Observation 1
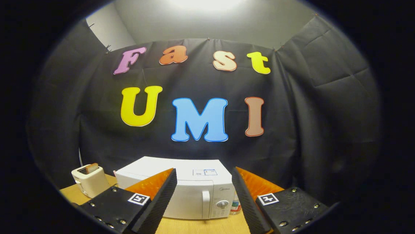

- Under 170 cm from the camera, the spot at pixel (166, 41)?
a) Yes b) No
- a
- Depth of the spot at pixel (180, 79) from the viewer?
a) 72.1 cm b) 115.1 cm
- a
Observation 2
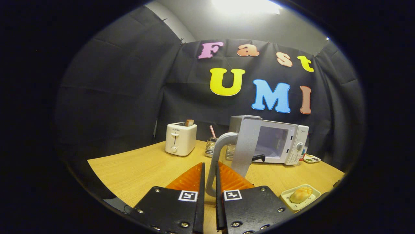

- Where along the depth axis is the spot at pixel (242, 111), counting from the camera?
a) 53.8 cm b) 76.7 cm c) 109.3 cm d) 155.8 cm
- b
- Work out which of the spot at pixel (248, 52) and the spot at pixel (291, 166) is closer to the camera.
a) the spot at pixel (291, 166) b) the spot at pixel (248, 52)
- a
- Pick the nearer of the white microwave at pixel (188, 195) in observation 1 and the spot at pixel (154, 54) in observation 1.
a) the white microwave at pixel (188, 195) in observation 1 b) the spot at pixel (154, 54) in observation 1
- a
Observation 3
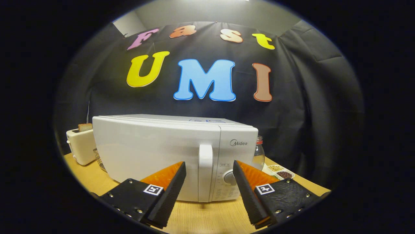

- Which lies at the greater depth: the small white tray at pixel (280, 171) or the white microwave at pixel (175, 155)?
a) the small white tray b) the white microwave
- a
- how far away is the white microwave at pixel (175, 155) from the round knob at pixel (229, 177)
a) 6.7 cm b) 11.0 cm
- b
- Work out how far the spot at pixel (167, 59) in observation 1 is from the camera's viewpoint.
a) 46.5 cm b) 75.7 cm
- b
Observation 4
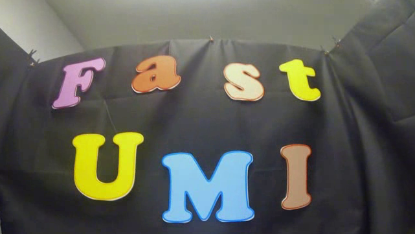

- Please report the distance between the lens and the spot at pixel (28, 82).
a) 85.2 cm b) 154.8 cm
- a
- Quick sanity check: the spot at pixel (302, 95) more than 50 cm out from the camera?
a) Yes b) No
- a
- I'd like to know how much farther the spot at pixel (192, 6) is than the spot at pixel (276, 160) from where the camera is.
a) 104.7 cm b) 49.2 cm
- a
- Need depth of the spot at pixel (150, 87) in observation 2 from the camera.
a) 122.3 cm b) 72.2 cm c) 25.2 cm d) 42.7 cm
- b
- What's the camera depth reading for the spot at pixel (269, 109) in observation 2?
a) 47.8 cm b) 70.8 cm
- b
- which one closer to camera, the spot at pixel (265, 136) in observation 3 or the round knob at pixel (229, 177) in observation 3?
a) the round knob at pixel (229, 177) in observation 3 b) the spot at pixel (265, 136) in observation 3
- a
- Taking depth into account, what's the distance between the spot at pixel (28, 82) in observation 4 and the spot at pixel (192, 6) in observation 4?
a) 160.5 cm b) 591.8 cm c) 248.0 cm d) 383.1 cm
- a
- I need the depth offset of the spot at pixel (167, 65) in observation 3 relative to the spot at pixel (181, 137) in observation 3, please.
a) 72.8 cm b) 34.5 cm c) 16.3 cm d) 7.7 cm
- b
